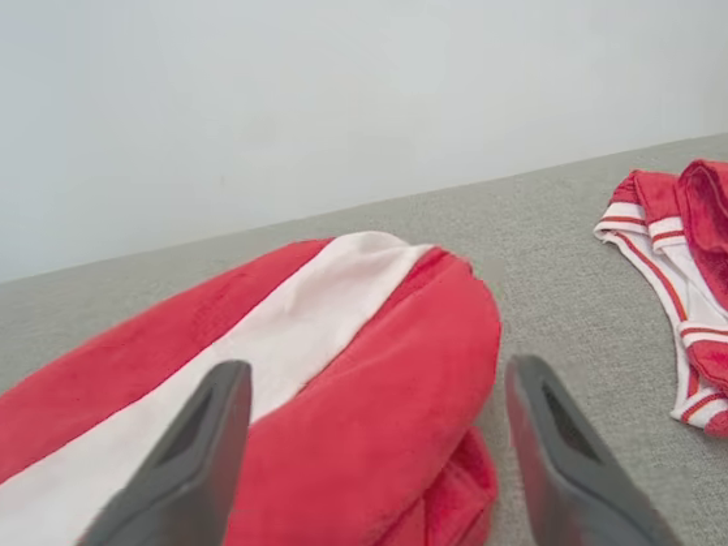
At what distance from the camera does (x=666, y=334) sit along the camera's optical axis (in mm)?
265

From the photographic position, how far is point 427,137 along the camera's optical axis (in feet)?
2.090

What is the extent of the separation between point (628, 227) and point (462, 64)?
32.7 centimetres

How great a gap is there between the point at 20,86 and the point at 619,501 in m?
0.669

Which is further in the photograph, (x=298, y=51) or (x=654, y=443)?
(x=298, y=51)

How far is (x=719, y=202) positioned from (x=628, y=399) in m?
0.112

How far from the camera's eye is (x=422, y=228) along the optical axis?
1.351ft

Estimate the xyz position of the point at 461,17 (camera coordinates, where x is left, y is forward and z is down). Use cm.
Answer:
(-8.9, 59.3, -22.5)

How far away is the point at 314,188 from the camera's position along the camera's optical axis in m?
0.657

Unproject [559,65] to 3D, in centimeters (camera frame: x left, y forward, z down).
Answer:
(-18.4, 60.9, -19.2)

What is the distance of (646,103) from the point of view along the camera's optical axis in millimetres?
622

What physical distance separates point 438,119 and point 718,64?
0.269 metres

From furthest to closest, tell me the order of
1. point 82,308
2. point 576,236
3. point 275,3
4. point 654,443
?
point 275,3 → point 82,308 → point 576,236 → point 654,443

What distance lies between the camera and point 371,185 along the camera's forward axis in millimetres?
655

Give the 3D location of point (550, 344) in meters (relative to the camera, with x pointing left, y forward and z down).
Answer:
(-0.083, 0.273, 0.031)

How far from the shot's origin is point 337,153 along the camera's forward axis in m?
0.643

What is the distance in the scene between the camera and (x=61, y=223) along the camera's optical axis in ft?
2.202

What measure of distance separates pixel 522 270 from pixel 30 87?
1.663 feet

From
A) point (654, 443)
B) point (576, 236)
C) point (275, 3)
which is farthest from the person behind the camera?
point (275, 3)

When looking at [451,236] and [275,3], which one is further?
[275,3]

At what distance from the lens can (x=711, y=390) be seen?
220mm

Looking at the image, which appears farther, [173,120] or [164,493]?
[173,120]
